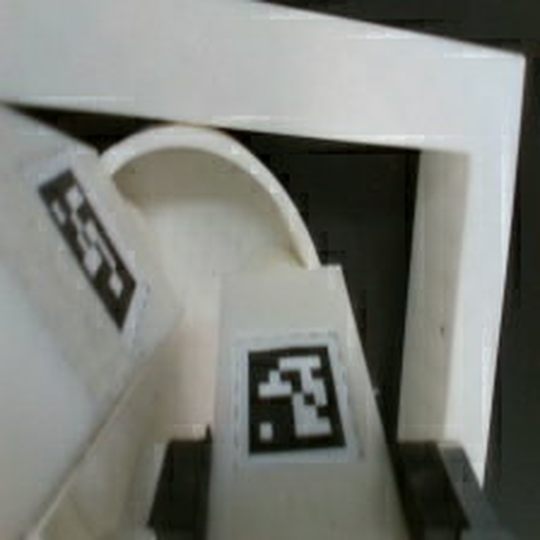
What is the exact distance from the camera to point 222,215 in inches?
5.56

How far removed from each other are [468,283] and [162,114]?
0.11m

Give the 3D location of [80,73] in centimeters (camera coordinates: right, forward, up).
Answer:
(-4.9, 9.8, 2.8)

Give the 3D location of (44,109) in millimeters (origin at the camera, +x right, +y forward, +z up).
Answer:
(-74, 123, 28)

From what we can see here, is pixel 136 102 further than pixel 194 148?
No

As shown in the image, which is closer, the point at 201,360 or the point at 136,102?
the point at 136,102

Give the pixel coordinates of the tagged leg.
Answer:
[290, 386]

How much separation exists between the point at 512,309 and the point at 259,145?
128 mm

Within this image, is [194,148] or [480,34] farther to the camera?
[480,34]

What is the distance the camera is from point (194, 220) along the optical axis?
0.14 meters

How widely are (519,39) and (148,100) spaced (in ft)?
0.50

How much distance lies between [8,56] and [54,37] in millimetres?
11

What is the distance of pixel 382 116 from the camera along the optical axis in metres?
0.12

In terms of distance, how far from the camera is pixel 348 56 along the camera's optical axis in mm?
114

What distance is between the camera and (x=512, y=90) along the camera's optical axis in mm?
130

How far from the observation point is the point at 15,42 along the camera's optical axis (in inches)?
3.68

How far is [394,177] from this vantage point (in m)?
0.16

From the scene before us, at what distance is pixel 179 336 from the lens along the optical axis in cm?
14.3
